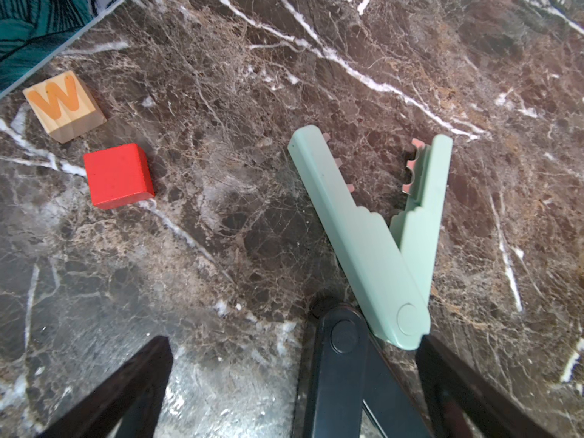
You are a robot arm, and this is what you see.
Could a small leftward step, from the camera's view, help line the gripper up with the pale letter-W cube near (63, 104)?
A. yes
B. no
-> A.
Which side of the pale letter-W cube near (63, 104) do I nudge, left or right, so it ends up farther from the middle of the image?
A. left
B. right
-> B.
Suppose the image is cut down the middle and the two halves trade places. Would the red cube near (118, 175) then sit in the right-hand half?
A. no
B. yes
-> B.
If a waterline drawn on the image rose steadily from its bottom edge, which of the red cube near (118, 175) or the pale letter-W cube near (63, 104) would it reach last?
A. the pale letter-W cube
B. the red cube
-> A.
